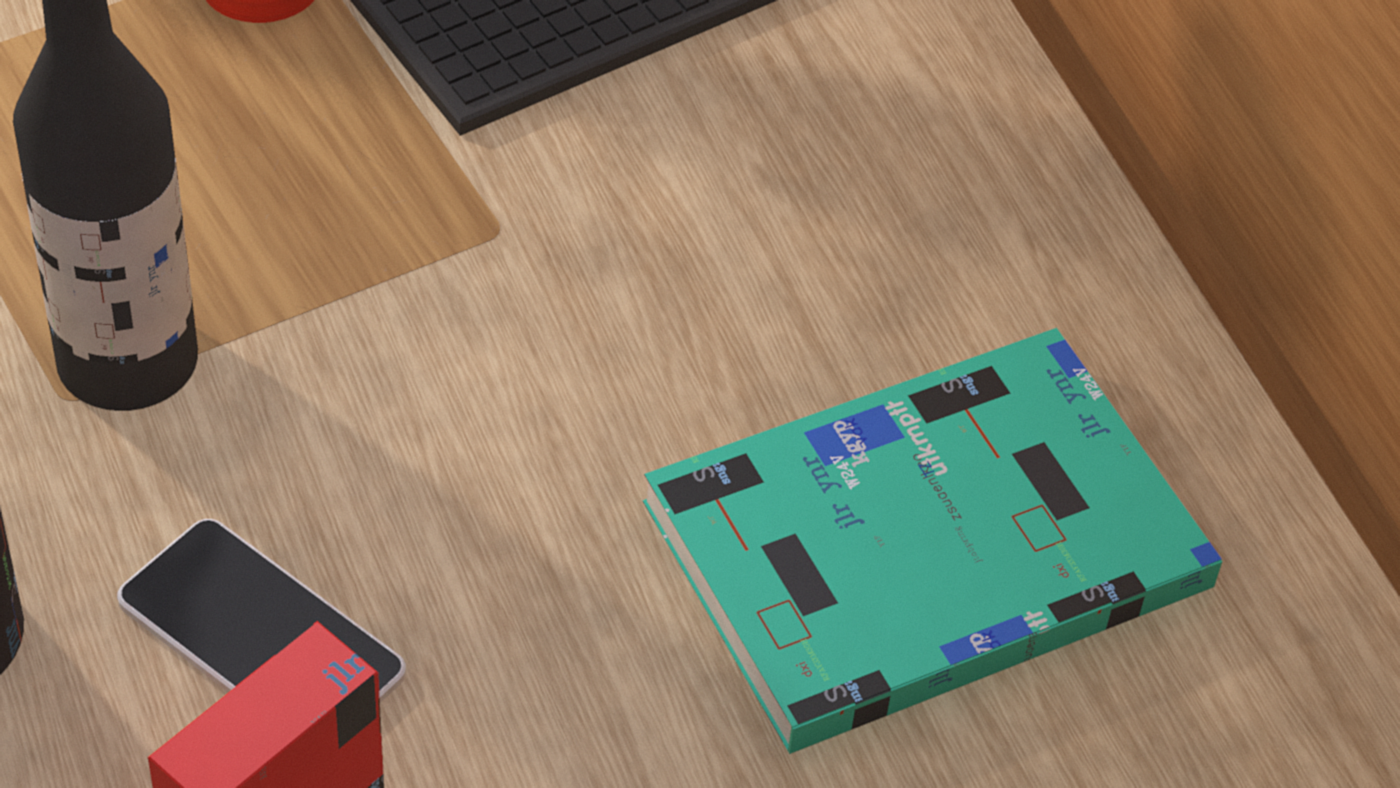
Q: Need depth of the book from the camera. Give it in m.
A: The photo places the book at a depth of 1.55 meters.
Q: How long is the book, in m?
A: The physical length of the book comes to roughly 0.25 meters.
